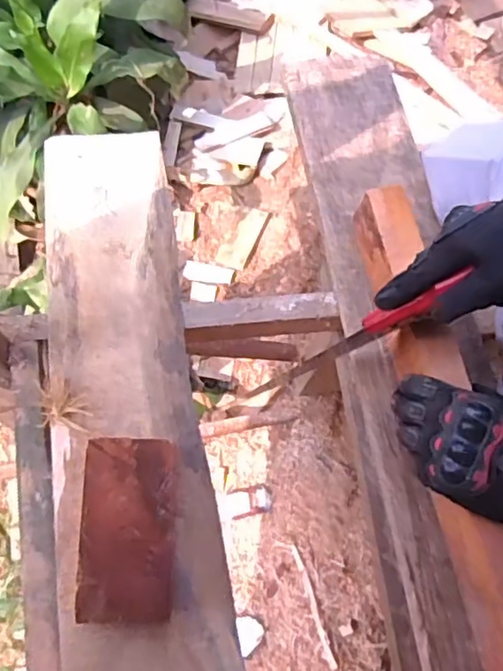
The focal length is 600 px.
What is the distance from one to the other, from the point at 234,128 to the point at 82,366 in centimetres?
103.2

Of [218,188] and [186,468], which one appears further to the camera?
[218,188]

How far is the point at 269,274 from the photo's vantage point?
1.424 metres

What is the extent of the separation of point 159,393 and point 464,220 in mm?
380

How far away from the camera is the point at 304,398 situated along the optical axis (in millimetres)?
1341

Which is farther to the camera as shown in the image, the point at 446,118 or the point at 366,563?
the point at 446,118

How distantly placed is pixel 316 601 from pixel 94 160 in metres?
0.956

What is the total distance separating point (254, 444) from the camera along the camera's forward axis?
4.650ft

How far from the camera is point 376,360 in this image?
722mm

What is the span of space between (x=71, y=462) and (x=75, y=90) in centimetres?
81.7

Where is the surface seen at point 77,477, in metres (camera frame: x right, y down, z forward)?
(-0.185, 0.145, 0.664)

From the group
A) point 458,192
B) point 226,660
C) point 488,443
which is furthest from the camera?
point 458,192

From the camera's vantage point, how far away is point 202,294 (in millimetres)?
1437

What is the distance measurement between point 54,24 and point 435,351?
0.973 metres

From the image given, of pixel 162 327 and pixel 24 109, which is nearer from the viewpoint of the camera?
pixel 162 327

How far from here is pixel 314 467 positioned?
133.1cm

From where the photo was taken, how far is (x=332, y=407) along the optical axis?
1335mm

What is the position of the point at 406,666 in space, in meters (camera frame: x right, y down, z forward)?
(0.171, 0.358, 0.737)

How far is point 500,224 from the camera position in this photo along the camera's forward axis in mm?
474

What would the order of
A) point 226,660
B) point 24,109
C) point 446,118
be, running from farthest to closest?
point 446,118 → point 24,109 → point 226,660

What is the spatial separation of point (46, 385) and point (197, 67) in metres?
1.386

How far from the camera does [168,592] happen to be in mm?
609

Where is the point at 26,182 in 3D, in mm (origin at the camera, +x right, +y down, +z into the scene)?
(-475, -325, 1219)
